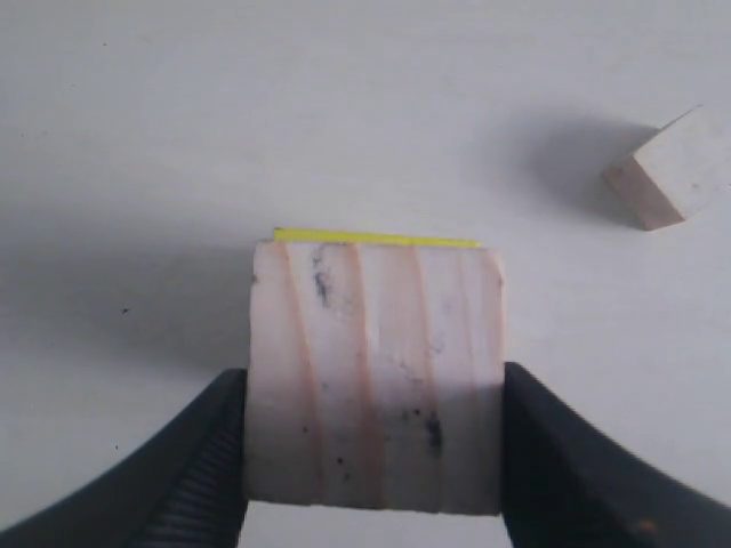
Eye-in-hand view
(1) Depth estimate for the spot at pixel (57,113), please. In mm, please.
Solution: The camera is 319 mm from the spot at pixel (57,113).
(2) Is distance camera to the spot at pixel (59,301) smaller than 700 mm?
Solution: Yes.
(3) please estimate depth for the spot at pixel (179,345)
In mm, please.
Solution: 303 mm.
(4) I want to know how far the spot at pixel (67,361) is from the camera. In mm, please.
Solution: About 306 mm from the camera.
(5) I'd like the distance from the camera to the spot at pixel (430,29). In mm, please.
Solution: About 312 mm.
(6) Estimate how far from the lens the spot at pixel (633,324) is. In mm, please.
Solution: Roughly 291 mm.
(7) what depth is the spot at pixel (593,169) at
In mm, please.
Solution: 300 mm, roughly.
